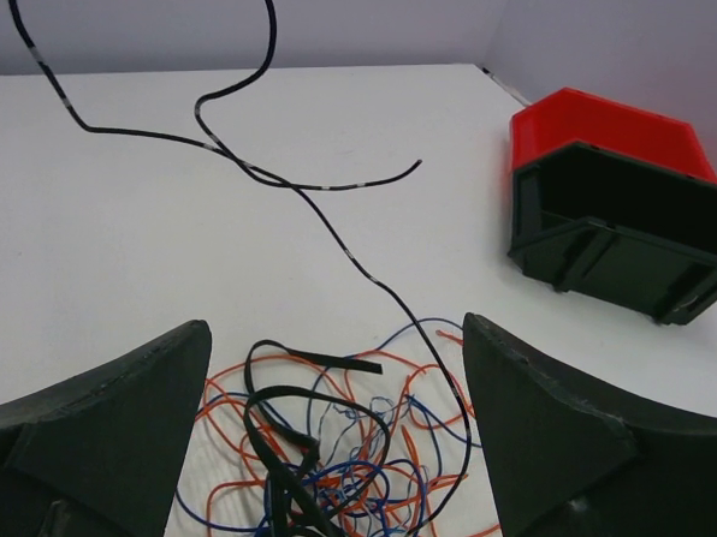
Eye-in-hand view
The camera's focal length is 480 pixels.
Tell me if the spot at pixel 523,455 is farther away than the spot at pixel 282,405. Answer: Nope
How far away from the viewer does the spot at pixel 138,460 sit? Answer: Approximately 0.099 metres
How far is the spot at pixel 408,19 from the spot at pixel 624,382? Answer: Approximately 0.527 metres
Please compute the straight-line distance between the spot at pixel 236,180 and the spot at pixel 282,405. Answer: Approximately 0.222 metres
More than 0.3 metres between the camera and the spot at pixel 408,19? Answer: Yep
